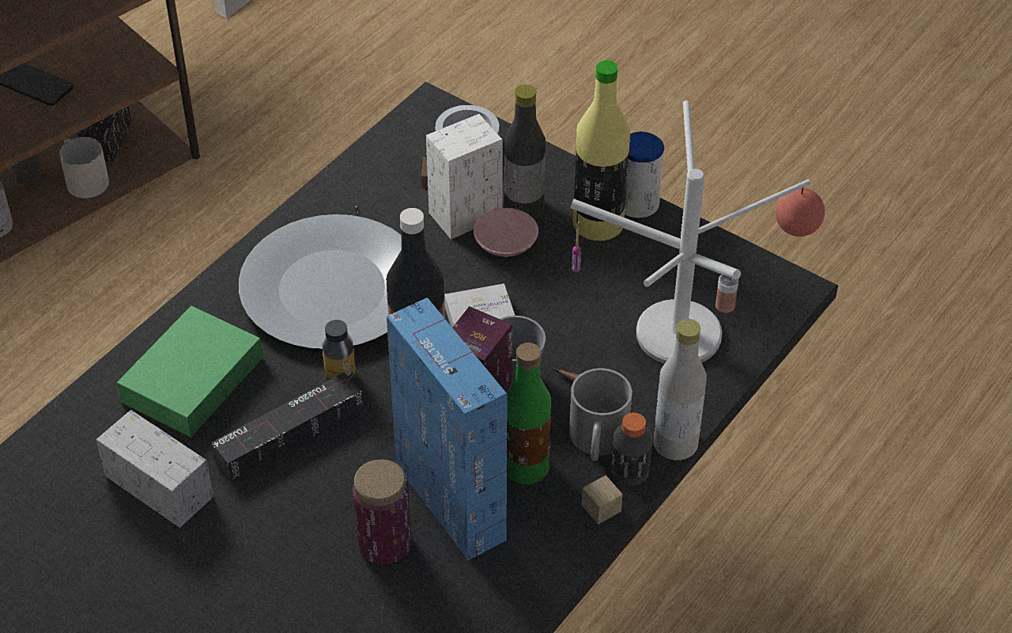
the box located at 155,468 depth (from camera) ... 237 centimetres
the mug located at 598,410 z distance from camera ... 253 centimetres
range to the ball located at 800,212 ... 248 centimetres
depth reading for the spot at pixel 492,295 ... 264 centimetres
